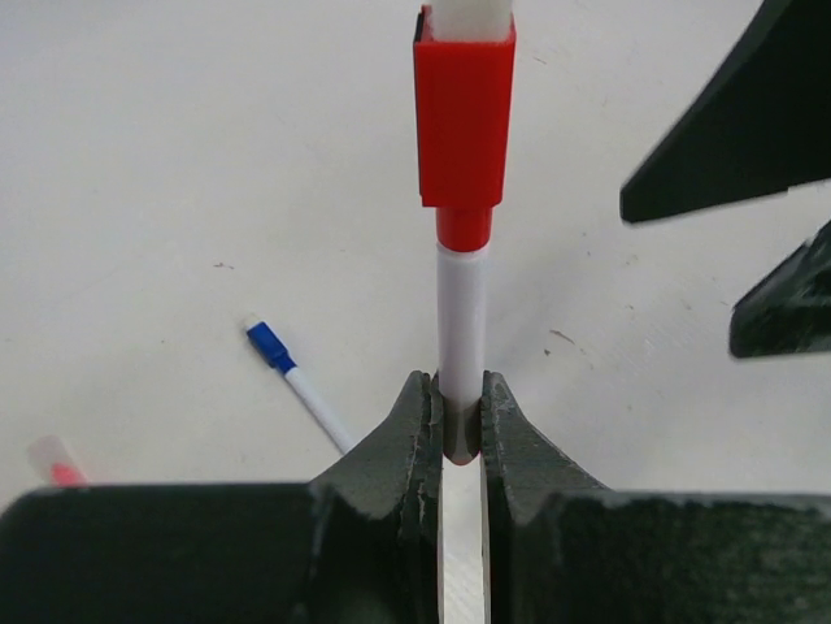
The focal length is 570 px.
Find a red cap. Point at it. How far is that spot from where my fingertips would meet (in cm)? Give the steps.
Where the fingertips would meet: at (466, 386), depth ≈ 14.9 cm
Red cap: at (462, 70), depth ≈ 7.0 cm
Ahead = object depth − fingertip depth = 7.0 − 14.9 = -7.9 cm
Right of the fingertips ≈ 0.0 cm
Down from the fingertips ≈ -4.9 cm
Straight-line distance = √(ahead² + right² + down²) = √((-7.9)² + 0.0² + (-4.9)²) = 9.3 cm
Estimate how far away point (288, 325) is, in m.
0.332
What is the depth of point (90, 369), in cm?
29.9
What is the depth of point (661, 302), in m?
0.388
